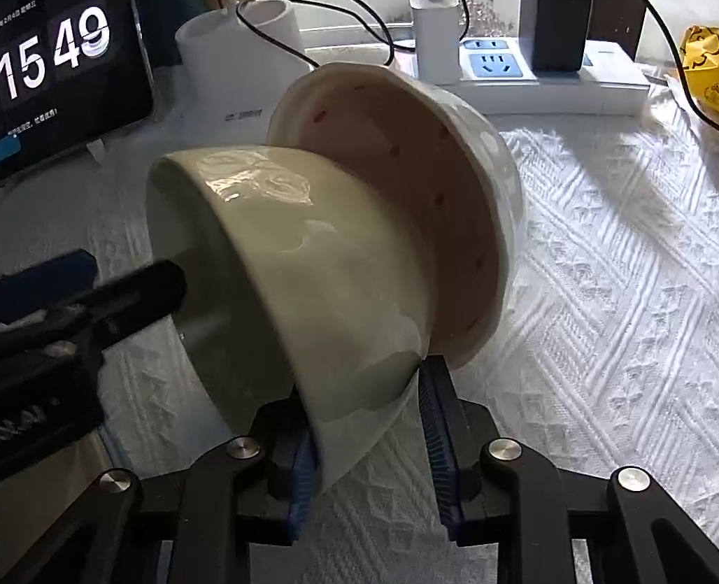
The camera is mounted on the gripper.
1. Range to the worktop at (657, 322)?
6.8 inches
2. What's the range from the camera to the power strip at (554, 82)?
9.3 inches
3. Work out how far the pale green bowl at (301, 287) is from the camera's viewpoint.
3.6 inches
